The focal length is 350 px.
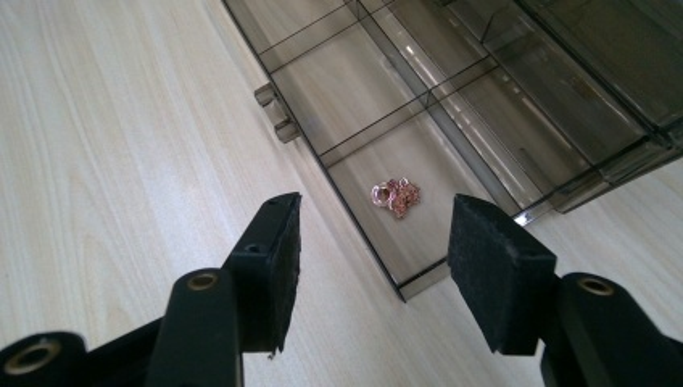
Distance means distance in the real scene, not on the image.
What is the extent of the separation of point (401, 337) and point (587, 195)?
0.11m

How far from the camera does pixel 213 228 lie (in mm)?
188

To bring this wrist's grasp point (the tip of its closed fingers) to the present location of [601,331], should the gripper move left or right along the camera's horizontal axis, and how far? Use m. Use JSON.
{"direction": "right", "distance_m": 0.032}

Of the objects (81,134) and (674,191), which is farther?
(81,134)

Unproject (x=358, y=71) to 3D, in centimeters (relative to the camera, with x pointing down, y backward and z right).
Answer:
(-7.1, -20.6, 1.0)

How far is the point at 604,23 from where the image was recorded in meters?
0.20

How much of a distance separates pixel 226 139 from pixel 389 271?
11.8 centimetres

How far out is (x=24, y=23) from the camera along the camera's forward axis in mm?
246

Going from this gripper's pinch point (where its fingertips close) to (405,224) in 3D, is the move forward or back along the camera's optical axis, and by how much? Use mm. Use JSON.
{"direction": "forward", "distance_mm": 65}

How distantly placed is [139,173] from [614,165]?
0.23 meters

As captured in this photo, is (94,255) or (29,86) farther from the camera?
(29,86)

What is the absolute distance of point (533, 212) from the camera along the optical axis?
17.2cm

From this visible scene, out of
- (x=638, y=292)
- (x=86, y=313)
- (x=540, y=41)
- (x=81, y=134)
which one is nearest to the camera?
(x=540, y=41)

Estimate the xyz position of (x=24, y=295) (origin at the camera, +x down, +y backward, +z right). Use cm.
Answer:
(5.5, -18.8, -17.0)

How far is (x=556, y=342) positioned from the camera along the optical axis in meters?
0.07

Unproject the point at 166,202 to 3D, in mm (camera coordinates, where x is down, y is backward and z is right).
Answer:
(5, -195, -97)

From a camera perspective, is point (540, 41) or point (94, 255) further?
point (94, 255)

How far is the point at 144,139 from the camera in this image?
0.21 m

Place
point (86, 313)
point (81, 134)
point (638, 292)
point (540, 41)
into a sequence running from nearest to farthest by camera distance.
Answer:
point (540, 41) → point (638, 292) → point (86, 313) → point (81, 134)

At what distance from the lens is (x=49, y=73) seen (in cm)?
23.1

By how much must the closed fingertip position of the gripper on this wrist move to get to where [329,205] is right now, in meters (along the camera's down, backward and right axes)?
(0.000, -0.072, -0.015)

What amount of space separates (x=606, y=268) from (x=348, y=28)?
0.621 ft

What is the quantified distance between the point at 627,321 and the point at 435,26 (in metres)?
0.19

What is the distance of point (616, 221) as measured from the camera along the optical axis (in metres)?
0.17

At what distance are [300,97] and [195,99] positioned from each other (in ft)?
0.21

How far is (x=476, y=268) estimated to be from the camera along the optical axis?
85 millimetres

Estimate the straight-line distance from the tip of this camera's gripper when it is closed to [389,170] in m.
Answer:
0.08
